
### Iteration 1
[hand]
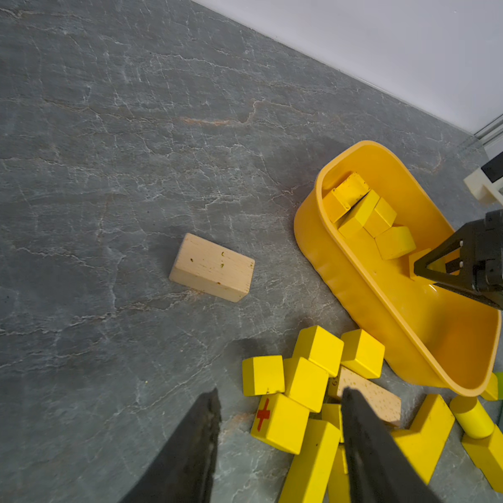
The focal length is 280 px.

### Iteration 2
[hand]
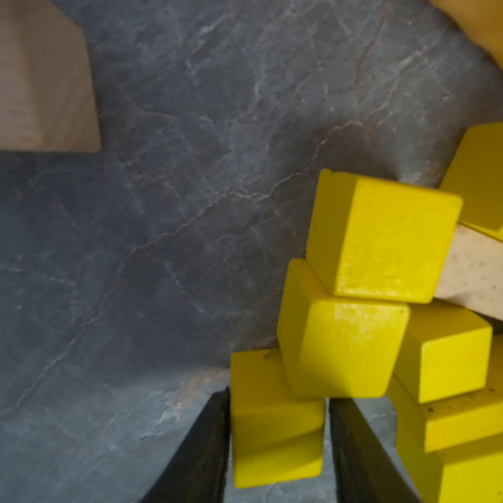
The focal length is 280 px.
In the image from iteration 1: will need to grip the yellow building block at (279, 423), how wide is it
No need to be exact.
4 centimeters

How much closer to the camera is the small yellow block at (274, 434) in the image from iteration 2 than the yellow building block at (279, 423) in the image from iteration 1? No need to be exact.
12 centimeters

